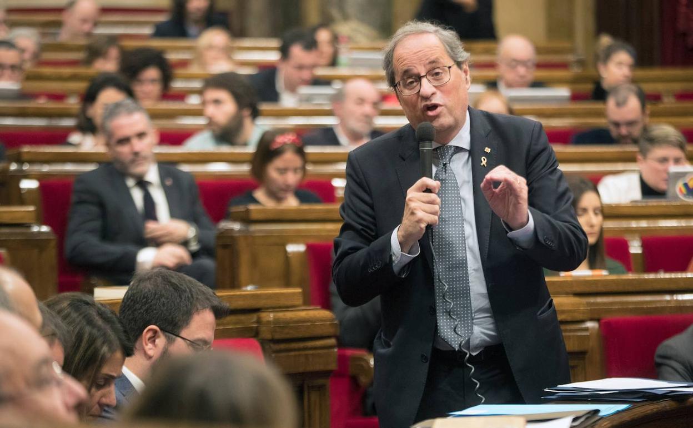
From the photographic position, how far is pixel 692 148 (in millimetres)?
10156

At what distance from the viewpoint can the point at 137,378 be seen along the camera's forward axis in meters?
4.14

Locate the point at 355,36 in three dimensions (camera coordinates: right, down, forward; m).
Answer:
(0.08, -1.56, 18.56)

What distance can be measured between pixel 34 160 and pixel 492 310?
182 inches

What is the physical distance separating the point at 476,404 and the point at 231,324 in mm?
1027

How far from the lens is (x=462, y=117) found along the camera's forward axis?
14.5 feet

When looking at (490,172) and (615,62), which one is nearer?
(490,172)

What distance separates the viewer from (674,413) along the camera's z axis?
13.1ft

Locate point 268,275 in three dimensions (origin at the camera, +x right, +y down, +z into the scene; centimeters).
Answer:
(-26, 21, 707)

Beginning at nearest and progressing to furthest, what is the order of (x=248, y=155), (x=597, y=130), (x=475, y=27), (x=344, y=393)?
(x=344, y=393)
(x=248, y=155)
(x=597, y=130)
(x=475, y=27)

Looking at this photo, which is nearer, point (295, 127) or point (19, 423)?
point (19, 423)

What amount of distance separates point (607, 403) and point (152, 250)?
4.03 metres

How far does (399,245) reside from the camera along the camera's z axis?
13.5 feet

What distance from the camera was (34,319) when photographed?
3.23 metres

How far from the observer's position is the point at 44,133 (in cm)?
1073

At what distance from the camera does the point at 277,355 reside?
16.5 feet

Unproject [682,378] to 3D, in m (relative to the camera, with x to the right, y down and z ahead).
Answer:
(0.85, 0.42, 5.30)

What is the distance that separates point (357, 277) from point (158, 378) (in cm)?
223

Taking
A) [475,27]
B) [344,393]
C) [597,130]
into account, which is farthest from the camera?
[475,27]

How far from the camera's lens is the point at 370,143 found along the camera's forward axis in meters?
4.56

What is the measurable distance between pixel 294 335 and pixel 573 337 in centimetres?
71

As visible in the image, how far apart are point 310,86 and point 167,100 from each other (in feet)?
3.12

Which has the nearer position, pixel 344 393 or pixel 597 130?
pixel 344 393
